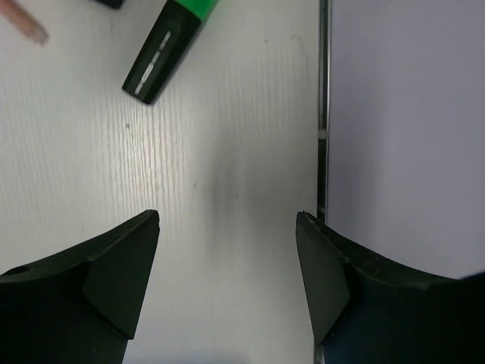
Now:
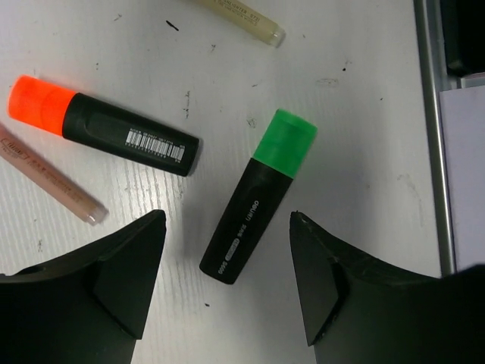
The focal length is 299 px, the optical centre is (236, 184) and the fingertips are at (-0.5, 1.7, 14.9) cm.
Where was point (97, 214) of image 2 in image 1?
[38, 34]
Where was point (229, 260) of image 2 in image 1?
[145, 81]
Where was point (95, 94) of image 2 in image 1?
out of view
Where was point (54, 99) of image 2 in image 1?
out of view
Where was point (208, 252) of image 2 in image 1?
[130, 74]
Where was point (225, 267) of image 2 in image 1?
[141, 87]
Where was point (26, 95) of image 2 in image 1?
out of view
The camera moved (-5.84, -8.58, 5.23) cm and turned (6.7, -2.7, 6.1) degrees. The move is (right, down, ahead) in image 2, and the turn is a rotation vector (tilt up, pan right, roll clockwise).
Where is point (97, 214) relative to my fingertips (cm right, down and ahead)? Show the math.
Match in image 1: (38, 34)
Lens distortion: small
Without the rotation = (38, 34) rotated by (-6.7, 2.7, -6.1) degrees = (54, 98)
Parallax in y = 98 - 214 = -116 px
Pixels from centre = 98 - 184 = -86 px
Depth = (focal length * move down - pixels from centre * move ahead) / parallax = (299 * (-8.58) - (-86) * 5.23) / (-116) = (-2565.42 - (-449.78)) / (-116) = -2115.64 / (-116) = 18.2 cm
Right of the camera = (x - centre x) * depth / focal length = (97 - 236) * 18.2 / 299 = -8.5 cm
Down from the camera = (y - centre y) * depth / focal length = (214 - 184) * 18.2 / 299 = 1.8 cm
From the fingertips = (right, down, depth) - fingertips = (-8.5, 1.8, 18.2) - (-0.5, 1.7, 14.9) = (-8.0, 0.1, 3.3) cm
Is that point where the fingertips would close? no
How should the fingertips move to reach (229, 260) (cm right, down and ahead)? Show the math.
Match in image 1: (145, 81)
Lens distortion: small
Without the rotation = (145, 81) rotated by (-6.7, 2.7, -6.1) degrees = (155, 129)
Parallax in y = 129 - 260 = -131 px
Pixels from centre = 129 - 184 = -55 px
Depth = (focal length * move down - pixels from centre * move ahead) / parallax = (299 * (-8.58) - (-55) * 5.23) / (-131) = (-2565.42 - (-287.65)) / (-131) = -2277.77 / (-131) = 17.4 cm
Right of the camera = (x - centre x) * depth / focal length = (229 - 236) * 17.4 / 299 = -0.4 cm
Down from the camera = (y - centre y) * depth / focal length = (260 - 184) * 17.4 / 299 = 4.4 cm
From the fingertips = (right, down, depth) - fingertips = (-0.4, 4.4, 17.4) - (-0.5, 1.7, 14.9) = (0.1, 2.7, 2.5) cm
Is that point where the fingertips would close? no
